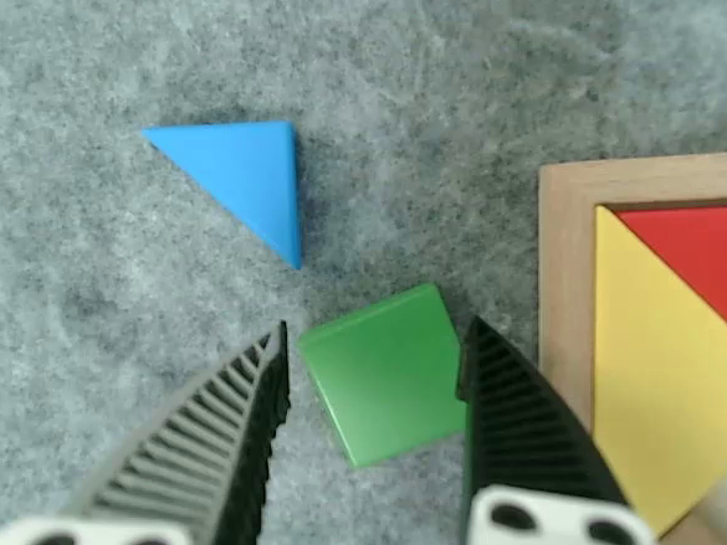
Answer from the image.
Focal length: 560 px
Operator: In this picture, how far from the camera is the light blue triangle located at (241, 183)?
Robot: 11.6cm.
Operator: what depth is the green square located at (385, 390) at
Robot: 12.5cm.
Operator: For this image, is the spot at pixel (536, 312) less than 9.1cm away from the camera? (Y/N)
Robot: N.
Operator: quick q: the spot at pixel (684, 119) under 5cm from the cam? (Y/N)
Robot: N.
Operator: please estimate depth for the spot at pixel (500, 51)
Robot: 11.8cm.
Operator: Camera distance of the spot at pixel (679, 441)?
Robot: 12.2cm.
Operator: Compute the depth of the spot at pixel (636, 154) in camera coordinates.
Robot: 12.6cm.
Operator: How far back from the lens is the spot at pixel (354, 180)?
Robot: 12.3cm.
